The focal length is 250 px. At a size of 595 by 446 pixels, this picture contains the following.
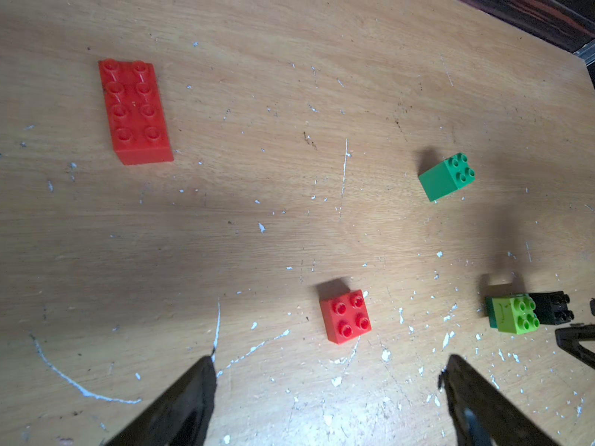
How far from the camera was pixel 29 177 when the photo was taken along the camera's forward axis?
17.7cm

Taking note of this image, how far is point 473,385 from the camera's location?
7.5cm

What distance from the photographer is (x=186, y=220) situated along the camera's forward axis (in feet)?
0.646

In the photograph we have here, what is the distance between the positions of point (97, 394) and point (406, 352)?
22.8 centimetres

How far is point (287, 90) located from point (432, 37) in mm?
264

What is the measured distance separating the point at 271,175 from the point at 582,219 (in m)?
0.523

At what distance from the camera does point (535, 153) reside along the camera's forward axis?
36.5 centimetres

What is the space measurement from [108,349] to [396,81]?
365 mm

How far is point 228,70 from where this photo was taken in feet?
0.777

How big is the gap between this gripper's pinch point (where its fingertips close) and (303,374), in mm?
116

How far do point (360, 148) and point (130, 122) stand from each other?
0.196m

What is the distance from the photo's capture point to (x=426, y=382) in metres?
0.221

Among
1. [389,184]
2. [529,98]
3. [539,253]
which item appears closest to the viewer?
[389,184]

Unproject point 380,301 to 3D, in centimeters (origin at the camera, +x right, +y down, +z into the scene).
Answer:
(7.9, 6.9, 22.6)

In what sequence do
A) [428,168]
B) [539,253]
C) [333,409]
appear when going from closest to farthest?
[333,409], [428,168], [539,253]

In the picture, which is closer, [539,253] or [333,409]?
[333,409]

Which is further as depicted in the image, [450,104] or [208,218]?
[450,104]

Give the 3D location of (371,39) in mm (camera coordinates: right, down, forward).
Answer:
(93, -214, 306)

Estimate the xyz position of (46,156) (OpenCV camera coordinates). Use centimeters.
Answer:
(-16.2, -4.1, 18.2)

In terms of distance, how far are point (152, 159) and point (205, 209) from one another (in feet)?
0.160

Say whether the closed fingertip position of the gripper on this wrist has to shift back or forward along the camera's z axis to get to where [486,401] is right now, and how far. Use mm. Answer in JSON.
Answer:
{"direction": "back", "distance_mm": 27}

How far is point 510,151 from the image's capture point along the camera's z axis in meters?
0.345

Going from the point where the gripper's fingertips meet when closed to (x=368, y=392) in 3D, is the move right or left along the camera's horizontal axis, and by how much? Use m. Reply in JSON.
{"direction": "right", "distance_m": 0.050}

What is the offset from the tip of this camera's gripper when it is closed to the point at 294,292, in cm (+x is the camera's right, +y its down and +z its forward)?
(-1.2, 0.2, 11.2)

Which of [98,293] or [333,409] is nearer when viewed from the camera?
[98,293]

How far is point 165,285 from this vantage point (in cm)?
18.3

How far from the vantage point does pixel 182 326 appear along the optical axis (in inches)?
7.09
